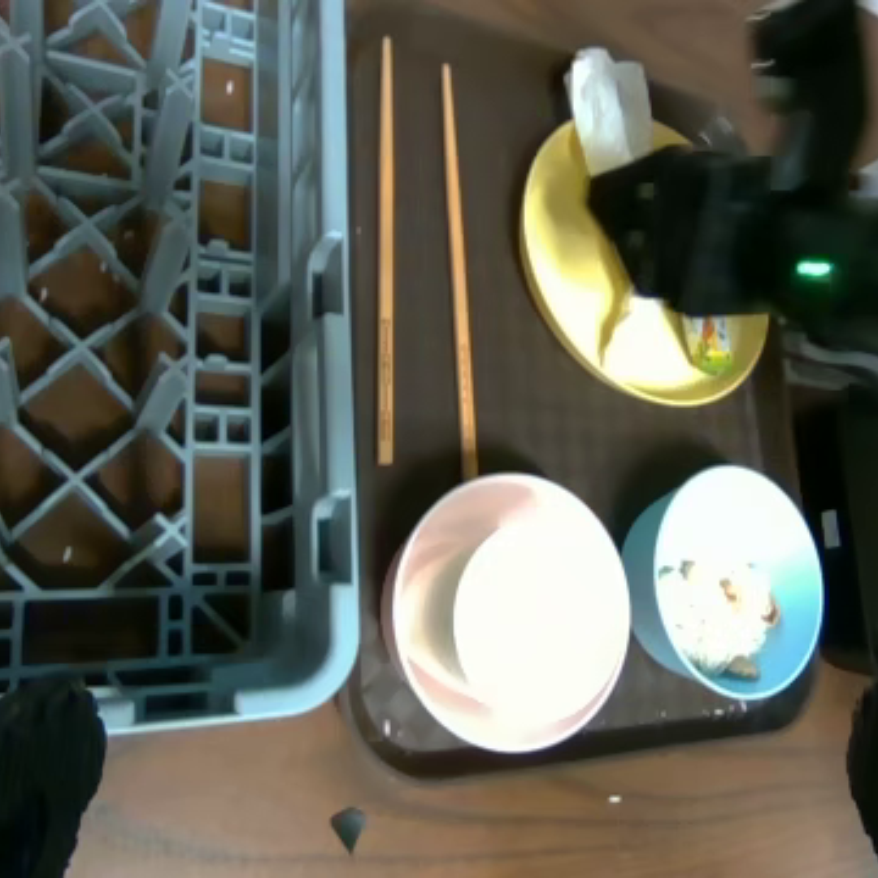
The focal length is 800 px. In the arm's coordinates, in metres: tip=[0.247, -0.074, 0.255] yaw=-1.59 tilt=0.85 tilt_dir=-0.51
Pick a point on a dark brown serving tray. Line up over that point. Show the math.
Dark brown serving tray: at (618, 447)
Going straight down, the gripper lands at: (179, 678)
Gap right in the image ≈ 0.238 m
Gap up in the image ≈ 0.125 m
Image right, in the arm's axes = (cos(yaw), sin(yaw)) = (cos(-1.59), sin(-1.59)) = (-0.019, -1.000)
Image up, in the arm's axes = (-sin(yaw), cos(yaw)) = (1.000, -0.019)
Move = gap right · image right + gap up · image up = 0.238 · (-0.019, -1.000) + 0.125 · (1.000, -0.019) = (0.120, -0.240) m
New position = tip + move = (0.247, -0.074) + (0.120, -0.240) = (0.367, -0.314) m
Length of the move = √(0.120² + (-0.240)²) = 0.268 m
Lined up before moving (within 0.02 m)? 0.268 ≥ 0.02, so no
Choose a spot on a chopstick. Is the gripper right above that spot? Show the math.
Chopstick: at (449, 130)
Going straight down, the gripper lands at: (179, 678)
Gap right in the image ≈ 0.123 m
Gap up in the image ≈ 0.290 m
Image right, in the arm's axes = (cos(yaw), sin(yaw)) = (cos(-1.59), sin(-1.59)) = (-0.019, -1.000)
Image up, in the arm's axes = (-sin(yaw), cos(yaw)) = (1.000, -0.019)
Move = gap right · image right + gap up · image up = 0.123 · (-0.019, -1.000) + 0.290 · (1.000, -0.019) = (0.288, -0.129) m
New position = tip + move = (0.247, -0.074) + (0.288, -0.129) = (0.535, -0.203) m
Length of the move = √(0.288² + (-0.129)²) = 0.316 m
Lined up (within 0.02 m)? 0.316 ≥ 0.02, so no
